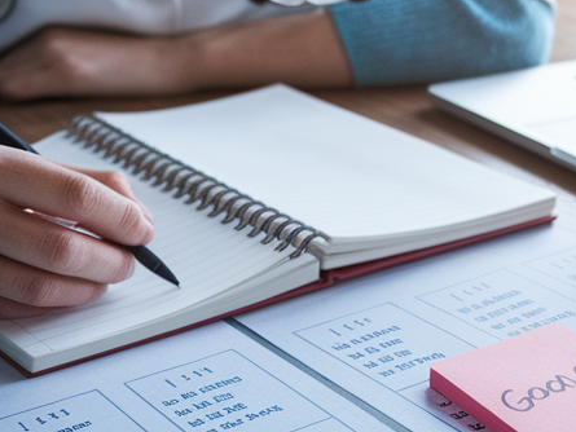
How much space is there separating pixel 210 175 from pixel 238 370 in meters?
0.21

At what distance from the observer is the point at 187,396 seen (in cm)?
58

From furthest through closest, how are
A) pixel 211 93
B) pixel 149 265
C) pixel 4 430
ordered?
1. pixel 211 93
2. pixel 149 265
3. pixel 4 430

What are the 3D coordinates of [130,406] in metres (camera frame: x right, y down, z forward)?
(-0.08, 0.10, 0.57)

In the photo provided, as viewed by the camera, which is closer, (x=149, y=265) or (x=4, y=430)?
(x=4, y=430)

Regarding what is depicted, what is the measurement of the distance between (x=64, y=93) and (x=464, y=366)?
1.88 ft

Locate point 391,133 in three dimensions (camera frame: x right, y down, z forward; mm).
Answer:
(84, -66, 893)

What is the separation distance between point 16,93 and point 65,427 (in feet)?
1.74

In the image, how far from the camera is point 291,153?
847 millimetres

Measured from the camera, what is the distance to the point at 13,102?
40.3 inches

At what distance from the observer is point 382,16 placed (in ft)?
3.49

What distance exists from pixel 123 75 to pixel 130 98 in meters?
0.02

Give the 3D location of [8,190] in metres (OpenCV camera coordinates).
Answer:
(-0.15, -0.01, 0.62)

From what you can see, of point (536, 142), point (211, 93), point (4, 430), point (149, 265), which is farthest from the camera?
point (211, 93)

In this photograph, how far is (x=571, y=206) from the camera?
0.81 m

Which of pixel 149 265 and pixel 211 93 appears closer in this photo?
pixel 149 265

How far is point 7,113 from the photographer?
3.25 ft

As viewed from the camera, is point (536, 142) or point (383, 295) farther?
point (536, 142)

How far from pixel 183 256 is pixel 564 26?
2.39ft

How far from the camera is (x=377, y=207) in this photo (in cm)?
74

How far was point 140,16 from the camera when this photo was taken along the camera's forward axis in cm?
110

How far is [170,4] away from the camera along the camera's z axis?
1.11 metres

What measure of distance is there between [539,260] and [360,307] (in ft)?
0.45
